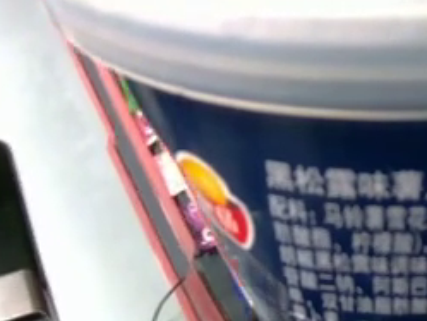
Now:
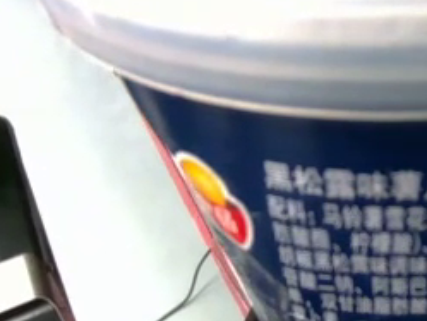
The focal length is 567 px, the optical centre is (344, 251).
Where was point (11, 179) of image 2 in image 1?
[10, 200]
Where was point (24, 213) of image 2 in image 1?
[22, 233]
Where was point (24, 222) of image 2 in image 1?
[22, 241]
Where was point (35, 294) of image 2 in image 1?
[32, 308]
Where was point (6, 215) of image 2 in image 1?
[4, 233]
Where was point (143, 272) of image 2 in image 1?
[103, 308]
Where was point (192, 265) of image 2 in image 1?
[154, 303]
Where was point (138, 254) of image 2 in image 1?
[98, 290]
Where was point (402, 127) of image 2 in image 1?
on the gripper
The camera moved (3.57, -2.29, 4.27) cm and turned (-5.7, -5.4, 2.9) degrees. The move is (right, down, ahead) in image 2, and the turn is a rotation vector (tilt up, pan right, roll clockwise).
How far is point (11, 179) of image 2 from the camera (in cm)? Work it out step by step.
Match in image 1: (10, 200)
Lens distortion: small
Corrected for the turn = (10, 200) rotated by (5.7, 5.4, -2.9) degrees = (71, 162)
Parallax in x = 71 - 11 = 60 px
Pixels from centre = 71 - 344 = -273 px
Depth = (focal length * move right - pixels from centre * move ahead) / parallax = (567 * 3.57 - (-273) * 4.27) / 60 = (2024.19 - (-1165.71)) / 60 = 3189.9 / 60 = 53.2 cm
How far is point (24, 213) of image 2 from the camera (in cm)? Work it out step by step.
Match in image 1: (22, 233)
Lens distortion: small
Corrected for the turn = (22, 233) rotated by (5.7, 5.4, -2.9) degrees = (86, 193)
Parallax in x = 86 - 24 = 62 px
Pixels from centre = 86 - 344 = -258 px
Depth = (focal length * move right - pixels from centre * move ahead) / parallax = (567 * 3.57 - (-258) * 4.27) / 62 = (2024.19 - (-1101.66)) / 62 = 3125.85 / 62 = 50.4 cm
